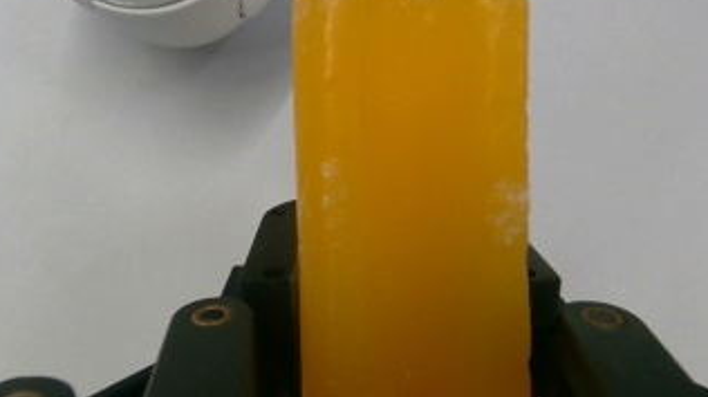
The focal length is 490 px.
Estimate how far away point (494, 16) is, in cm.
7.0
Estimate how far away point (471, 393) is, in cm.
7.4
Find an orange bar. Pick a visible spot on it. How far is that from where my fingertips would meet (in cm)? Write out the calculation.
Where the fingertips would meet: at (390, 262), depth: about 11.2 cm
Orange bar: at (411, 52), depth: about 6.9 cm
Ahead = object depth - fingertip depth = 6.9 - 11.2 = -4.3 cm
Right of the fingertips: about -0.1 cm
Down from the fingertips: about -3.1 cm
Distance = sqrt(ahead^2 + right^2 + down^2) = sqrt((-4.3)^2 + (-0.1)^2 + (-3.1)^2) = 5.3 cm
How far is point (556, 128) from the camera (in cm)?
19.7
